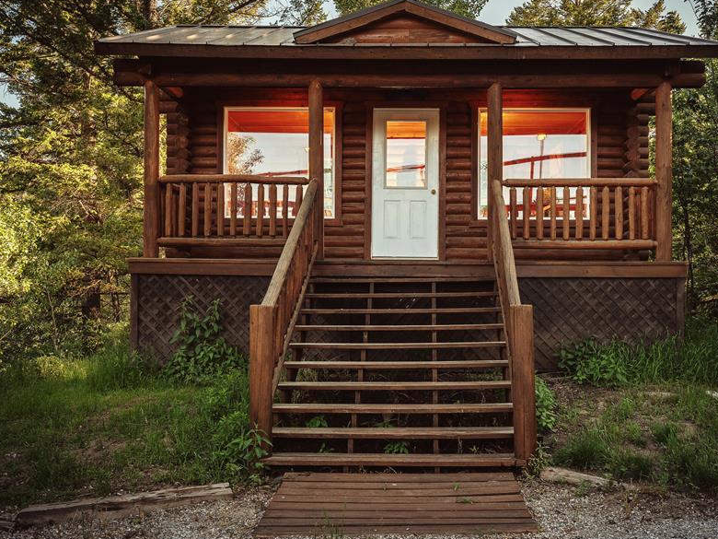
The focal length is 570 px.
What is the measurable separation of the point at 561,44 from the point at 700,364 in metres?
4.23

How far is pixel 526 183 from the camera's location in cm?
736

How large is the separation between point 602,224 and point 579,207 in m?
0.40

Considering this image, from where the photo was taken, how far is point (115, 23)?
13.8 meters

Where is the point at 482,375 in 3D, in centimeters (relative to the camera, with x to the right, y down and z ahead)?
(145, 123, 652)

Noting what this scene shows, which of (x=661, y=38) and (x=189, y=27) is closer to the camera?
(x=661, y=38)

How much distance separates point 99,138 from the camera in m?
13.8

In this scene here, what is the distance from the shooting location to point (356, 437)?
480 cm

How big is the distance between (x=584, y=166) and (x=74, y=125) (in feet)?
42.2

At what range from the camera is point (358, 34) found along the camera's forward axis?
25.0 feet

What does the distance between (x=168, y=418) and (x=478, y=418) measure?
3032 mm

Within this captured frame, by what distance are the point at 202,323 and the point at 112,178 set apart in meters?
7.96

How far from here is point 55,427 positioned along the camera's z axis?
218 inches

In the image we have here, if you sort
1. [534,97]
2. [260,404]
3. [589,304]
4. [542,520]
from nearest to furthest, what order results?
[542,520]
[260,404]
[589,304]
[534,97]

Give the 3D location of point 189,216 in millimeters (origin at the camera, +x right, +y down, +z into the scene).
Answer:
(-2487, -785, 8485)

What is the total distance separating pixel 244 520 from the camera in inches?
154

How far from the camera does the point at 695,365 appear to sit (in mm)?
6280

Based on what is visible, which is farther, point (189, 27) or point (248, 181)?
point (189, 27)

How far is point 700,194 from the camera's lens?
1004 cm

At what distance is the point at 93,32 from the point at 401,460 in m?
13.3

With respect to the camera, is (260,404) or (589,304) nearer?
(260,404)

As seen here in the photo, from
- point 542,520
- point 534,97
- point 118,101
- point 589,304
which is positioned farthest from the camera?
point 118,101

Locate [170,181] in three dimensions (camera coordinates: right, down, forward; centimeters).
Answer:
(-251, -117, 775)
